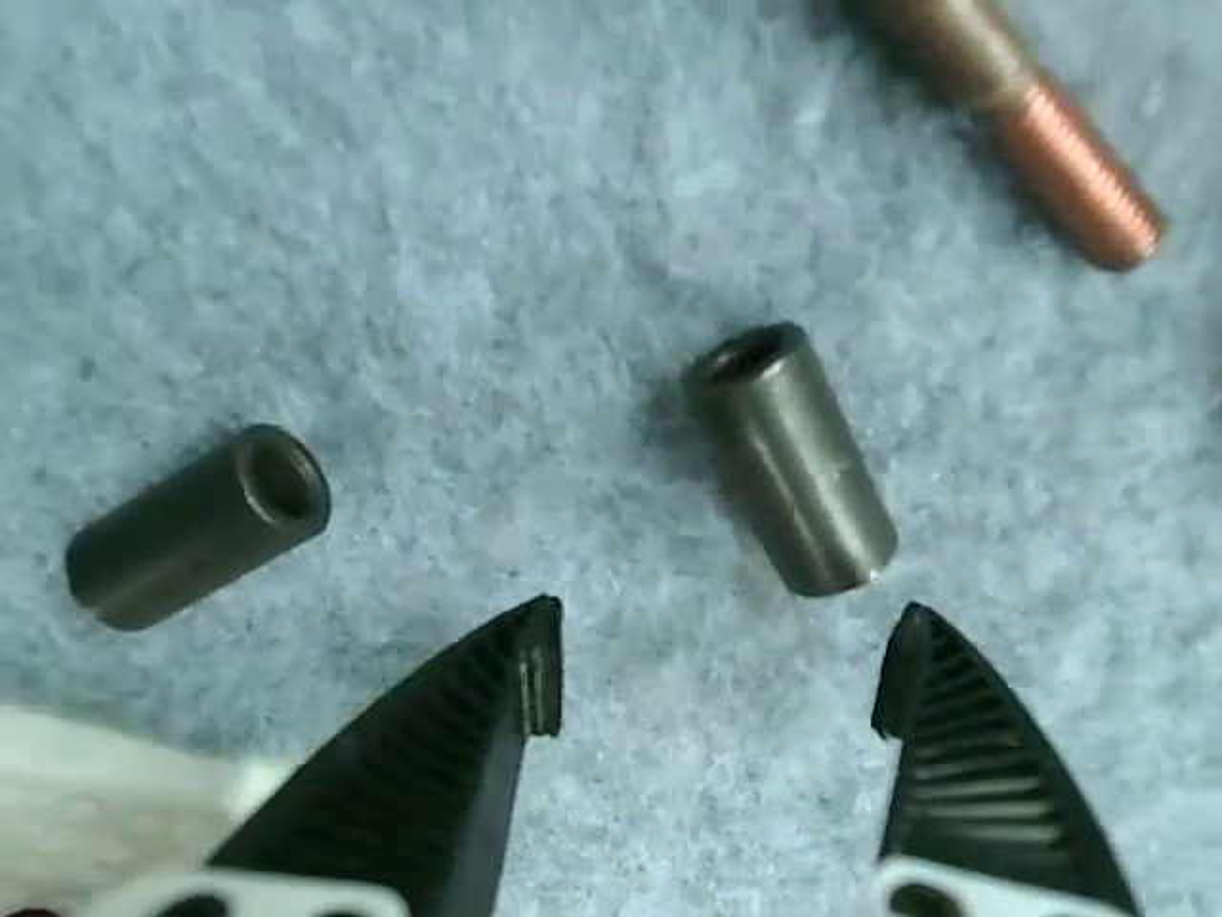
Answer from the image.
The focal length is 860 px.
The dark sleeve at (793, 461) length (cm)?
3.8 centimeters.
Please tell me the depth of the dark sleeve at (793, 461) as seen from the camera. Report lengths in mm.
112 millimeters.
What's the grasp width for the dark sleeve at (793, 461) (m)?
0.017 meters.
